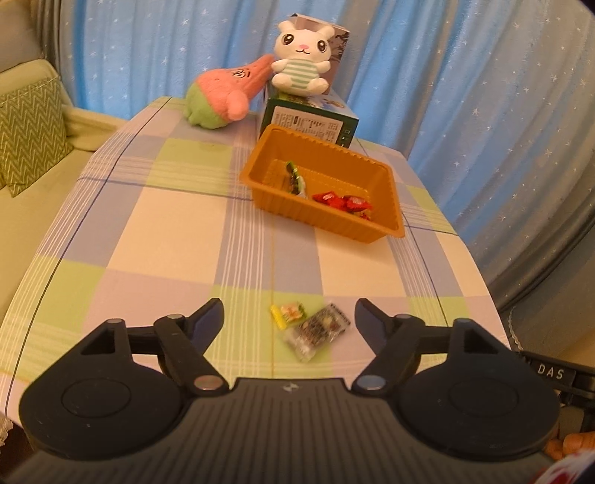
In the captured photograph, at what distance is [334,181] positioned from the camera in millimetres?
574

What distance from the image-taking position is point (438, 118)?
0.800 m

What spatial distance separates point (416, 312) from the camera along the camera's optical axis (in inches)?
15.45

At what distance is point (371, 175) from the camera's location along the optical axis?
0.562 metres

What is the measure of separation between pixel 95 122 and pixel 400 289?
1206 mm

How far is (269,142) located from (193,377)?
1.639 ft

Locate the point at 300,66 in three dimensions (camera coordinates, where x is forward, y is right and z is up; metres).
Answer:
(0.500, 0.021, 0.351)

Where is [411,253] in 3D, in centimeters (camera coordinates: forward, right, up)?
(49.1, 22.9, -3.5)

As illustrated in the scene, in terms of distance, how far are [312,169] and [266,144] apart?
0.121 meters

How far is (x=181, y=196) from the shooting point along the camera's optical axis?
1.409 feet

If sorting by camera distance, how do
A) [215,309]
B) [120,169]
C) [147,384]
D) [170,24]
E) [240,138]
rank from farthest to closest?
[170,24] → [240,138] → [120,169] → [215,309] → [147,384]

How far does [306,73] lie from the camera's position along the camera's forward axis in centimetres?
50.7

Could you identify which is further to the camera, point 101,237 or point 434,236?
point 434,236

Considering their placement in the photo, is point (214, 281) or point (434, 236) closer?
point (214, 281)

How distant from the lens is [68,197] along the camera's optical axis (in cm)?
35.6

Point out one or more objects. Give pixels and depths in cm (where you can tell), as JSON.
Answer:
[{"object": "orange tray", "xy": [387, 220]}, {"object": "white bunny plush", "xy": [301, 63], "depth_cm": 49.9}, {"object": "green-and-white packet", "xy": [296, 179], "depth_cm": 48.8}, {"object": "zigzag cushion", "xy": [26, 130]}, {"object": "green box", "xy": [309, 123], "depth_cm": 55.7}, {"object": "dark clear-ended packet", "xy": [318, 331]}]

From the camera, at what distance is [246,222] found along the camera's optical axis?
0.430 metres

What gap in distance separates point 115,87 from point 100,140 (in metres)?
0.263
